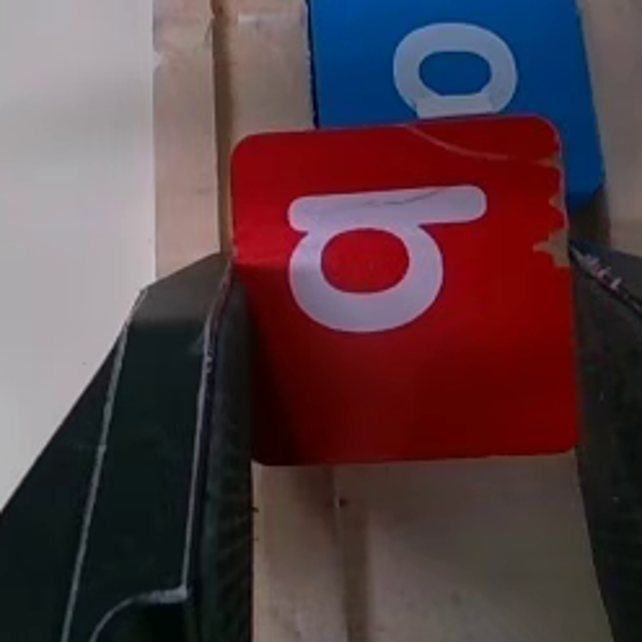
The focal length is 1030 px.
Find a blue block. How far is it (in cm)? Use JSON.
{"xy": [438, 34], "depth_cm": 12.0}
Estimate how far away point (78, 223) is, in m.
0.132
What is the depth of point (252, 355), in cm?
9.4
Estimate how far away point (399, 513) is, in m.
0.110
